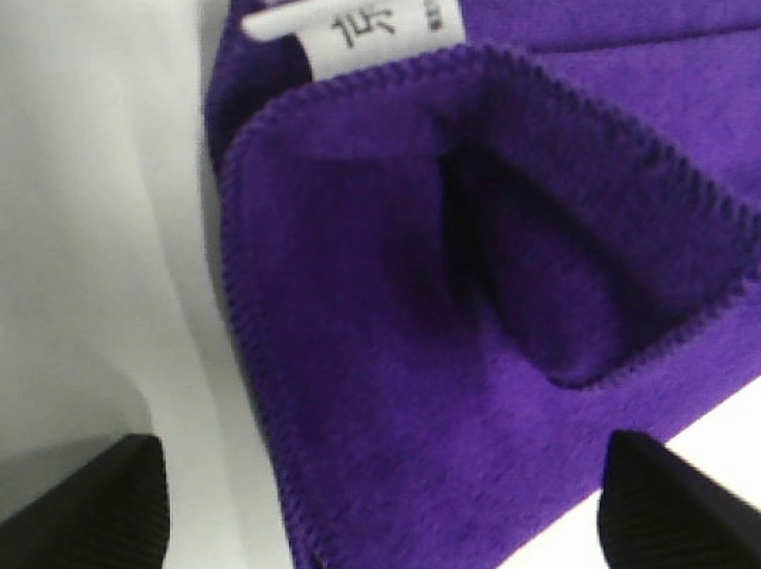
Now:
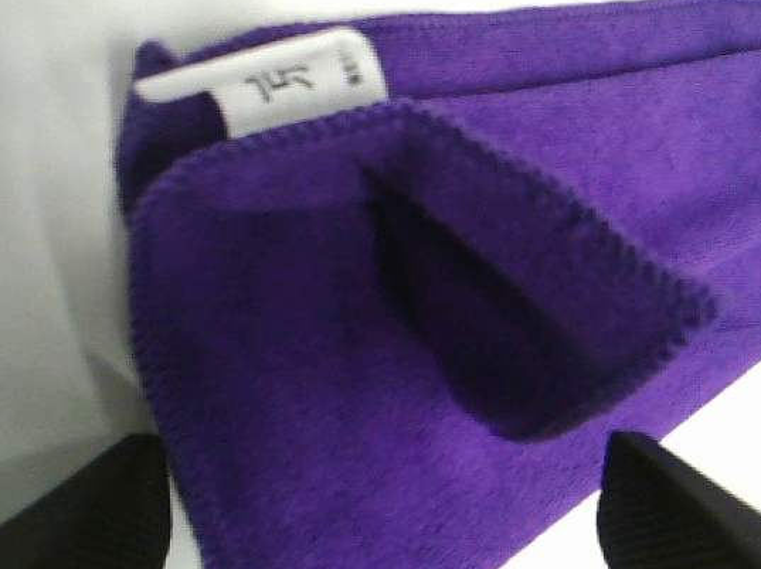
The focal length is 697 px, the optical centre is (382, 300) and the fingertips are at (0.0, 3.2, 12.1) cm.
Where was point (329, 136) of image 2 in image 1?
[411, 79]
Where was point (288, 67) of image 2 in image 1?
[373, 11]
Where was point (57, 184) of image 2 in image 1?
[151, 128]
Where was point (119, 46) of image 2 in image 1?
out of view
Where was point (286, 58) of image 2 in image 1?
out of view
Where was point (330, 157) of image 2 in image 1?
[408, 104]
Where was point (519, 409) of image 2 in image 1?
[586, 355]
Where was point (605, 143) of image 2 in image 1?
[667, 108]
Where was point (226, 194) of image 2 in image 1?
[310, 139]
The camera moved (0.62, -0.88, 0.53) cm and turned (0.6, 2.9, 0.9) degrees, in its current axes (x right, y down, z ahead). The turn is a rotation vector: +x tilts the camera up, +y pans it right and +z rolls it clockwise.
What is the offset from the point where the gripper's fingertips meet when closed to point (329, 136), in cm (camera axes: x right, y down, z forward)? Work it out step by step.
Match in image 1: (411, 79)
Lens distortion: small
Corrected for the turn = (411, 79) rotated by (-0.6, -2.9, -0.9) degrees = (372, 87)
Disparity in y = 87 − 136 = -49 px
Pixels from centre = 87 − 300 = -213 px
Depth = (focal length × move down − pixels from centre × move ahead) / disparity = (697 × (-0.88) − (-213) × 0.53) / (-49) = (-613.36 − (-112.89)) / (-49) = -500.47 / (-49) = 10.2 cm
Right of the camera = (x − centre x) × depth / focal length = (329 − 382) × 10.2 / 697 = -0.8 cm
Down from the camera = (y − centre y) × depth / focal length = (136 − 300) × 10.2 / 697 = -2.4 cm
Offset = (right, down, depth) − fingertips = (-0.8, -2.4, 10.2) − (0.0, 3.2, 12.1) = (-0.8, -5.6, -1.9) cm
Between the fingers? no
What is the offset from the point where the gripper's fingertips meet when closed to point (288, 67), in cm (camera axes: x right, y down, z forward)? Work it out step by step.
Match in image 1: (373, 11)
Lens distortion: small
Corrected for the turn = (373, 11) rotated by (-0.6, -2.9, -0.9) degrees = (333, 19)
Disparity in y = 19 − 67 = -48 px
Pixels from centre = 19 − 300 = -281 px
Depth = (focal length × move down − pixels from centre × move ahead) / disparity = (697 × (-0.88) − (-281) × 0.53) / (-48) = (-613.36 − (-148.93)) / (-48) = -464.43 / (-48) = 9.7 cm
Right of the camera = (x − centre x) × depth / focal length = (288 − 382) × 9.7 / 697 = -1.3 cm
Down from the camera = (y − centre y) × depth / focal length = (67 − 300) × 9.7 / 697 = -3.2 cm
Offset = (right, down, depth) − fingertips = (-1.3, -3.2, 9.7) − (0.0, 3.2, 12.1) = (-1.3, -6.4, -2.4) cm
Between the fingers? no
